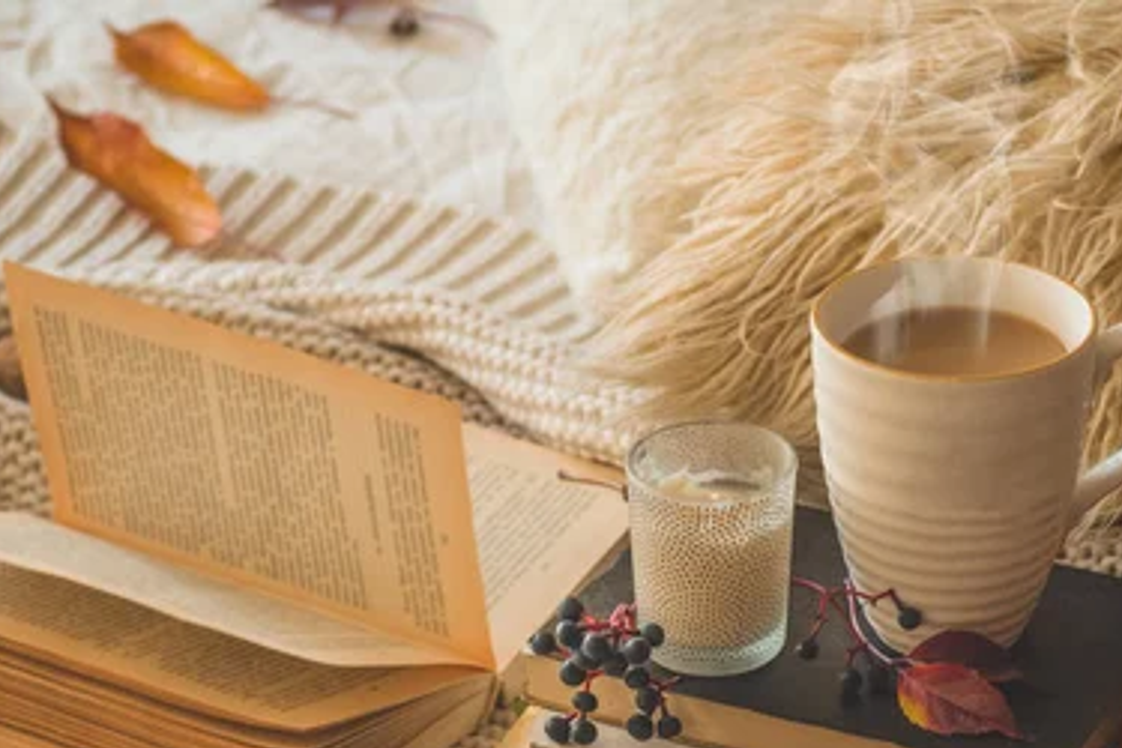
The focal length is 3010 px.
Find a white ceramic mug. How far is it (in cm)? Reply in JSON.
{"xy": [970, 444], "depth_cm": 84.0}
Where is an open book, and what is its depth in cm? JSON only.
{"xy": [213, 572], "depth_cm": 100.6}
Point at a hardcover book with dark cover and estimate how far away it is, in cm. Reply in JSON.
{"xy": [875, 731], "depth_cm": 85.7}
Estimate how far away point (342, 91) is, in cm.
130.0
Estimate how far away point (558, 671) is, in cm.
89.3
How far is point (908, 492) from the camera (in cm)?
85.6
